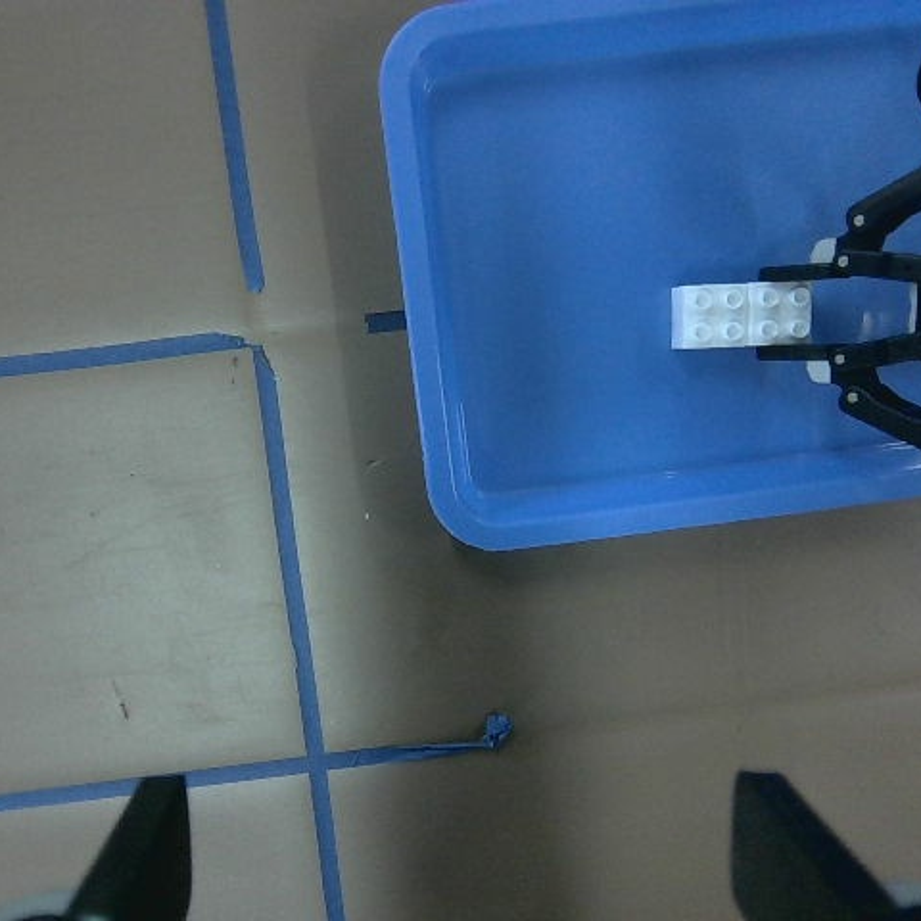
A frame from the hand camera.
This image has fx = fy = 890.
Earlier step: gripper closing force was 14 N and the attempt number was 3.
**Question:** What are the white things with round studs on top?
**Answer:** Toy building bricks

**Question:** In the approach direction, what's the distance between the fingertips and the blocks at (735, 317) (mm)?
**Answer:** 306 mm

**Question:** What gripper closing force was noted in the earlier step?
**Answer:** The gripper closing force was 14 N.

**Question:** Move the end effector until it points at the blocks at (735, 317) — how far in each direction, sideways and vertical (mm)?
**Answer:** 158 mm right and 98 mm up

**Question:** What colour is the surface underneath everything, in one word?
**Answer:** Brown

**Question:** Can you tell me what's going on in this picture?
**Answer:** A black gripper reaches in from the right to white toy bricks in a blue bin, which sits on a brown surface marked with strips of blue tape.

